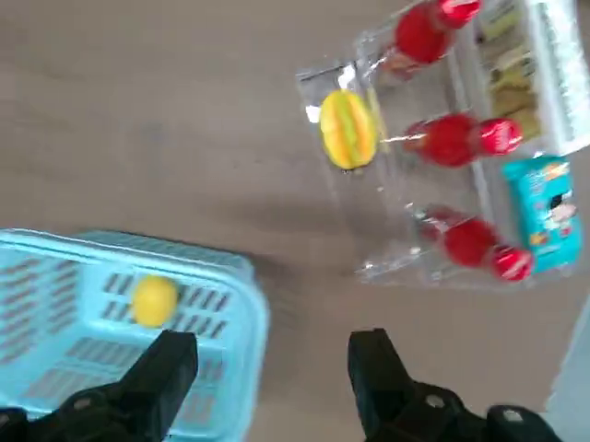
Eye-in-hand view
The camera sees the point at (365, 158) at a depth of 0.472 meters.
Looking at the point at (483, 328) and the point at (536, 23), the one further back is the point at (483, 328).
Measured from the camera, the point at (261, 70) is 0.498 meters away.
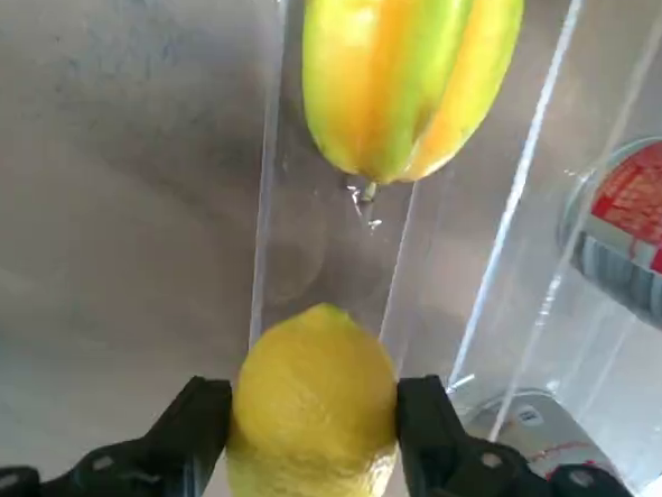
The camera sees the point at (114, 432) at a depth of 0.239 meters.
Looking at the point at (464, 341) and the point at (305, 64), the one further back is the point at (464, 341).
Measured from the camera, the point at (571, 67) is 0.199 meters away.
